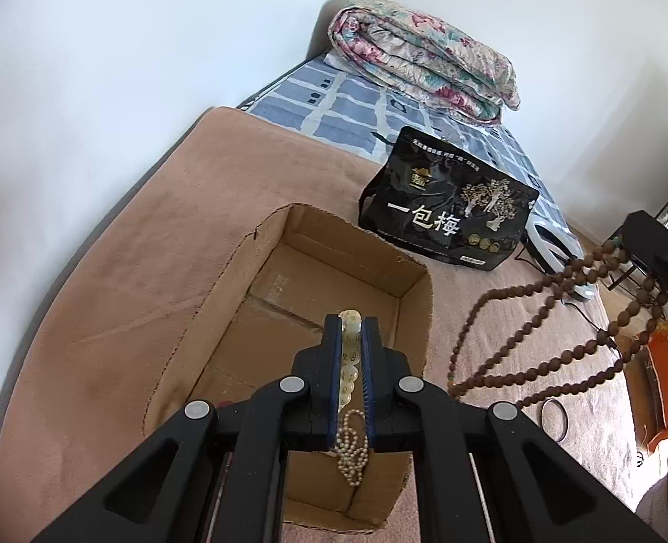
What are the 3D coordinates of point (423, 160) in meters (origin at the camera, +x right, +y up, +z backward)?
(0.107, 0.133, -0.339)

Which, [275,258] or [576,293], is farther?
[576,293]

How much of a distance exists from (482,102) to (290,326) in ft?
3.563

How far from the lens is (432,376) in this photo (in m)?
0.303

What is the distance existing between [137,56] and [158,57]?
0.125ft

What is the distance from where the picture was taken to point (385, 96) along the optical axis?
0.846 m

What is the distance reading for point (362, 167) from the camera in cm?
48.9

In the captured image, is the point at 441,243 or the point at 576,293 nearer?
the point at 441,243

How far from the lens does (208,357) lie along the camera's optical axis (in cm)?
23.4

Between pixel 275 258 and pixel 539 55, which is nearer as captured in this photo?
pixel 275 258

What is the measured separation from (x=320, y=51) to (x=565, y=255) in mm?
1165

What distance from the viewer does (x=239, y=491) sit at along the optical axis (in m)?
0.046

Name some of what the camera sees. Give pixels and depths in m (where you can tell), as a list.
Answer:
- small dark ring [553,418]
- open cardboard box [337,252]: 0.328 m
- folded floral quilt [426,59]: 0.821 m
- black printed bag [446,217]: 0.385 m
- pearl necklace [349,450]

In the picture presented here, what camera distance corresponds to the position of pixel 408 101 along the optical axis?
2.985ft

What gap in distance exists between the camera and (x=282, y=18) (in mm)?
494

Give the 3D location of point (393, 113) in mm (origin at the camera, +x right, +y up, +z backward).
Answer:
(163, 435, -755)

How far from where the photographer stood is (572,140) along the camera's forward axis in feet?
4.135

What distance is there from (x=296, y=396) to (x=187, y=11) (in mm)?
402
